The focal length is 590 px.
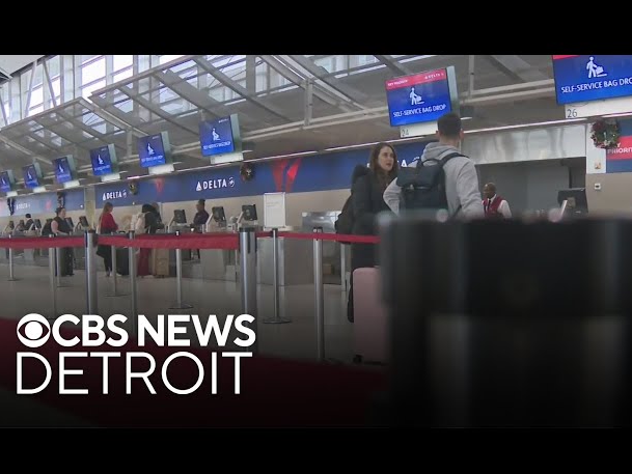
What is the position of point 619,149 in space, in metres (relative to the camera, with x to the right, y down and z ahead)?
(4.20, -1.21, 8.21)

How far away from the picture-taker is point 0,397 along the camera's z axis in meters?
3.01

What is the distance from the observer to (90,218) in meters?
20.7

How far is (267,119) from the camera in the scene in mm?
12095

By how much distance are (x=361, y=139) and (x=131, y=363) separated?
882 centimetres

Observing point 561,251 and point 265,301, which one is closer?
point 561,251

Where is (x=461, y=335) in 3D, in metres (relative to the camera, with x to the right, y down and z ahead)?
(0.31, 0.21, 1.24)

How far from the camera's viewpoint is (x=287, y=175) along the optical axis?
13.5 meters

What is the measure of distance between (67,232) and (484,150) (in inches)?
336

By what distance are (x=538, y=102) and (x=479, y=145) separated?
5.89ft

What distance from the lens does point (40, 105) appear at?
22.2m

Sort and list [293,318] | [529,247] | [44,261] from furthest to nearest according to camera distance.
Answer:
[44,261]
[293,318]
[529,247]

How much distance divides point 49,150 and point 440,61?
14734 mm

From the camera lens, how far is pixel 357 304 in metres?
3.70

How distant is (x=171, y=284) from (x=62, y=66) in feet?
46.0

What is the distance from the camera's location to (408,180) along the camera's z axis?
3.61 m

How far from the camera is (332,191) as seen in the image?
12.6m

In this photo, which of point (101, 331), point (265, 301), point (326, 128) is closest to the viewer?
point (101, 331)

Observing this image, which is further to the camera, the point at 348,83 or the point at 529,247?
the point at 348,83

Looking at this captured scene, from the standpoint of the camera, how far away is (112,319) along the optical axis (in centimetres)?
621

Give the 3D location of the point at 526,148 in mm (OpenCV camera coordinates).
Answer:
(3325, -1392, 9340)

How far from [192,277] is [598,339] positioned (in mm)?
10903

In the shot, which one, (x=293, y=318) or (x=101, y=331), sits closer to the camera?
(x=101, y=331)
